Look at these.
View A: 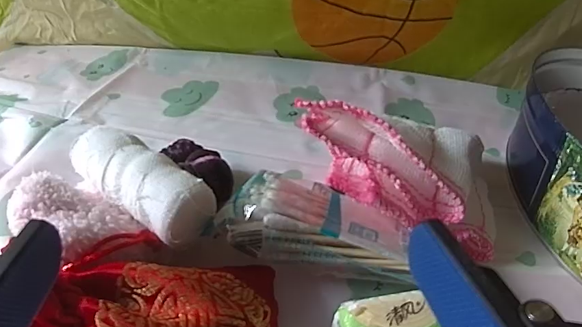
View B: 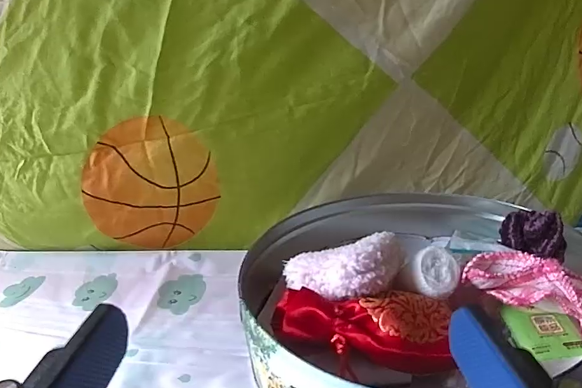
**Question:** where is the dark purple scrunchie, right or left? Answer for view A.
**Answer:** left

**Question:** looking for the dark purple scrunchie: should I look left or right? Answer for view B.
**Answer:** right

